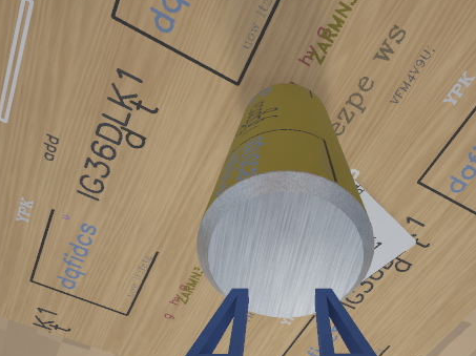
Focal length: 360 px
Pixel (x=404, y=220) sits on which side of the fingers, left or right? Right.
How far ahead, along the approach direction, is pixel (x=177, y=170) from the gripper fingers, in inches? 5.8 inches.
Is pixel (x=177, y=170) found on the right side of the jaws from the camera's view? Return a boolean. False
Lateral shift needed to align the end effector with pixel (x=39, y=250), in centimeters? 17.8 centimeters left.
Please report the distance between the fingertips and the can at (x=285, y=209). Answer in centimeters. 2.2 centimeters.
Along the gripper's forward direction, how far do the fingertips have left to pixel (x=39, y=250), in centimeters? 14.7 centimeters.
